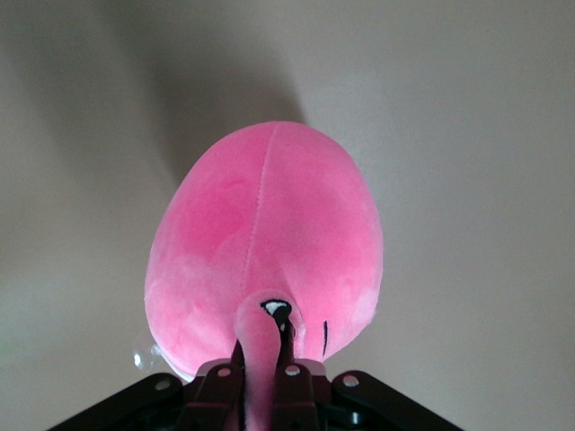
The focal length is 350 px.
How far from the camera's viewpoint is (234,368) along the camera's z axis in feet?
0.394

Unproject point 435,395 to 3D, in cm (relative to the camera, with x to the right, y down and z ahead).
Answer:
(22.2, 27.2, 52.5)

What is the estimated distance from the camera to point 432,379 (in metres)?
0.516

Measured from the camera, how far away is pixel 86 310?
0.485 m

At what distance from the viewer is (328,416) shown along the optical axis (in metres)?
0.107

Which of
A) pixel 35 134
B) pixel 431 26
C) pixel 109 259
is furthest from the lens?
pixel 109 259

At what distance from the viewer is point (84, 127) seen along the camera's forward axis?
1.325 feet

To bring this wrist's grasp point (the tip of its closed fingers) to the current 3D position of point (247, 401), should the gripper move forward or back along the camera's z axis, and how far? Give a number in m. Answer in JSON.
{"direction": "back", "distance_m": 0.046}

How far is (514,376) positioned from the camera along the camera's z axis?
51.2cm

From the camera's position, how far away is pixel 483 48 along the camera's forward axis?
372 millimetres

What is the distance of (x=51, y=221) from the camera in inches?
17.42

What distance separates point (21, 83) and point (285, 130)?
1.182 ft

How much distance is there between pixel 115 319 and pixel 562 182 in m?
0.611

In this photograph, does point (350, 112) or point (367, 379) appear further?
point (350, 112)

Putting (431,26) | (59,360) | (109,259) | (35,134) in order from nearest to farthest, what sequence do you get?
(431,26)
(35,134)
(109,259)
(59,360)

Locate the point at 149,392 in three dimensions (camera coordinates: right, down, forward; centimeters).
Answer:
(-4.3, 5.4, 10.5)

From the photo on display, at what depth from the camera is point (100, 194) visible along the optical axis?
430mm

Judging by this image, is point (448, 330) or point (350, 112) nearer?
point (350, 112)

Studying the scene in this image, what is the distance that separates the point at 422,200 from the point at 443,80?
0.456 feet

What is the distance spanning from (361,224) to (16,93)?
0.426 meters

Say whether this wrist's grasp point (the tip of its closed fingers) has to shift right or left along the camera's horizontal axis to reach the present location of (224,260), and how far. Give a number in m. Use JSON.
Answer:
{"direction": "left", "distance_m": 0.020}

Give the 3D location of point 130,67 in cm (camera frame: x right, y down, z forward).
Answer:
(-17.6, -16.6, 38.3)

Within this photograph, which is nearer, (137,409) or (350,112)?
(137,409)

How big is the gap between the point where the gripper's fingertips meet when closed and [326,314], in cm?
3.7

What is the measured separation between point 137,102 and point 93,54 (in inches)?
2.61

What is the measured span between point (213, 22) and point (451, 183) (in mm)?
328

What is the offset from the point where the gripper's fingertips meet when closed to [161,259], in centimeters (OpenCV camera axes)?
(-5.6, -3.7, 1.7)
